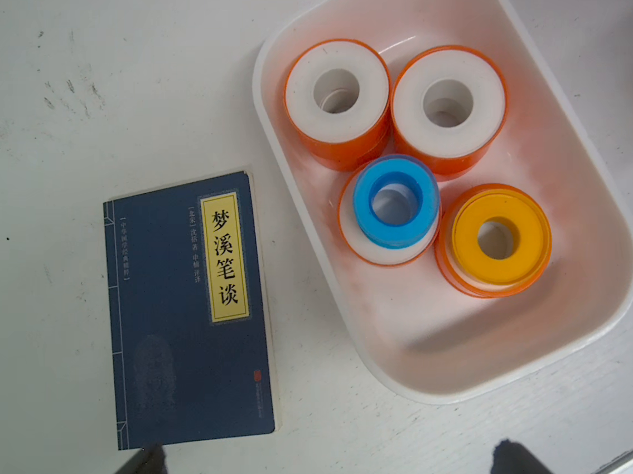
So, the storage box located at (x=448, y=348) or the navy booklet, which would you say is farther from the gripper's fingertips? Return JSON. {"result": "navy booklet"}
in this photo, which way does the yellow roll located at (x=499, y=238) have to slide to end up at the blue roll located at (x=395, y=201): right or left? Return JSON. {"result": "left"}
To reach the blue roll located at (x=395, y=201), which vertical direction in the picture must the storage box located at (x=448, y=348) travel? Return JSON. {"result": "up"}
